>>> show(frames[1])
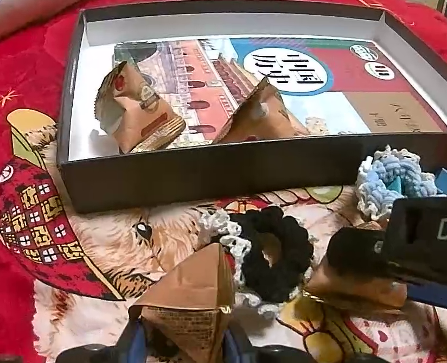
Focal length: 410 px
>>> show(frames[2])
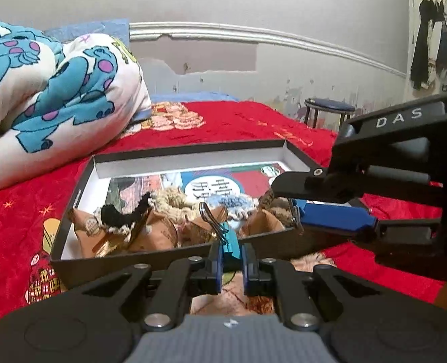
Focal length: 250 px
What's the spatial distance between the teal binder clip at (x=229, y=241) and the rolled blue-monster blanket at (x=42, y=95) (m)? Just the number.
0.460
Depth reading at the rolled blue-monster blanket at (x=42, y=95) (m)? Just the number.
0.365
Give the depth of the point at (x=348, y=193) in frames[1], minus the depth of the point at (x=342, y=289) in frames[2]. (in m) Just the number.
0.175
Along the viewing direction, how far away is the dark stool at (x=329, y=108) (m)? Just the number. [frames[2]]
1.234
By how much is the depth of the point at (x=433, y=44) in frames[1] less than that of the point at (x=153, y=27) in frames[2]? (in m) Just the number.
0.645
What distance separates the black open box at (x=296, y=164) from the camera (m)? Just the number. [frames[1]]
0.229
